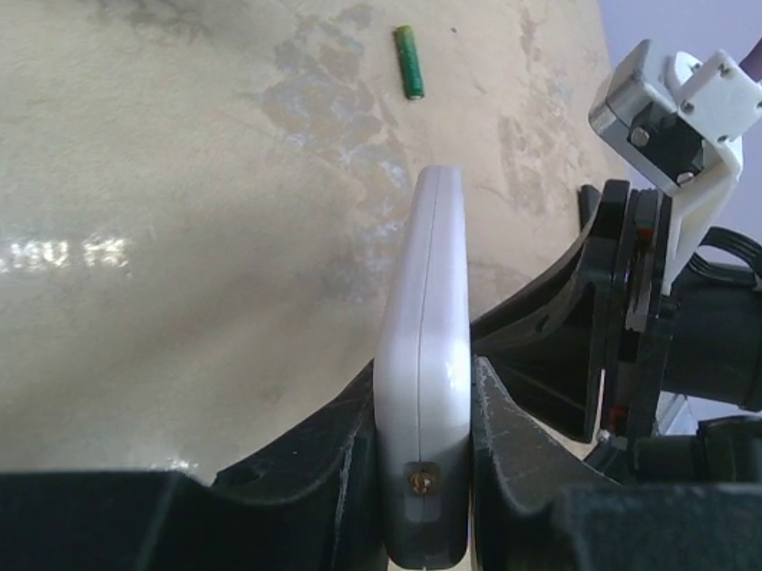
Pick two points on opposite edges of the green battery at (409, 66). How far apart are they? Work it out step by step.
True size ~ 4.5 cm
Endpoints: (402, 26), (416, 99)
Apparent size = sqrt((416 - 402)**2 + (99 - 26)**2) = 74 px
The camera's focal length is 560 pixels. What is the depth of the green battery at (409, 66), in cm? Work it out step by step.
Distance = focal length * true size / apparent size = 560 * 4.5 / 74 = 34.1 cm
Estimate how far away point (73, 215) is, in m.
0.172
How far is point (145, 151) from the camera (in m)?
0.194
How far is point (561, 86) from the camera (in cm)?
58.1
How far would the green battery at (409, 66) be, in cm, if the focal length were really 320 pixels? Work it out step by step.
Distance = focal length * true size / apparent size = 320 * 4.5 / 74 = 19.5 cm
